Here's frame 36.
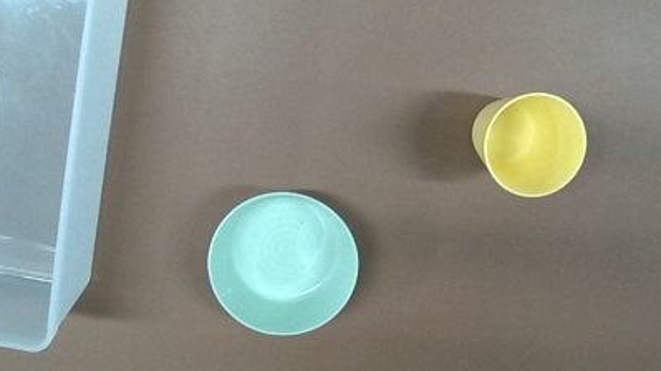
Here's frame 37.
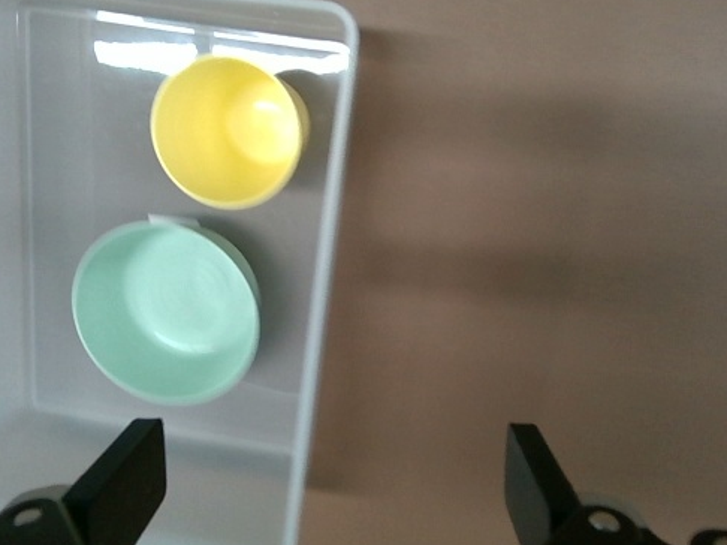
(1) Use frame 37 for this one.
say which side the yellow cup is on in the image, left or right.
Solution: Left
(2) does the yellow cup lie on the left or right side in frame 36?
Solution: Right
